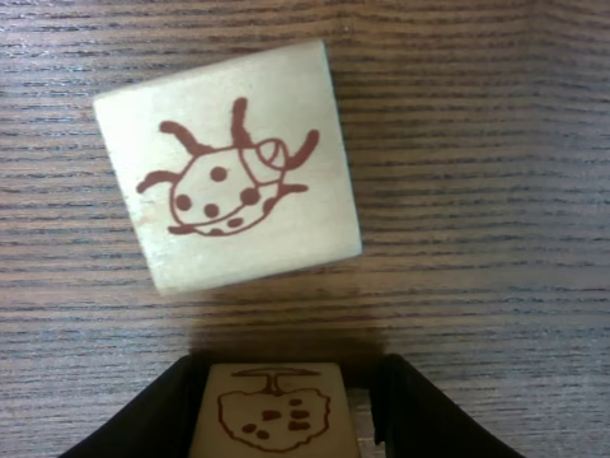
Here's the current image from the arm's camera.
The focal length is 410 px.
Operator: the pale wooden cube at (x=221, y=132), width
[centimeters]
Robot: 3.0 centimeters
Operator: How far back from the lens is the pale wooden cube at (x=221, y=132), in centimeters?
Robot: 5.3 centimeters
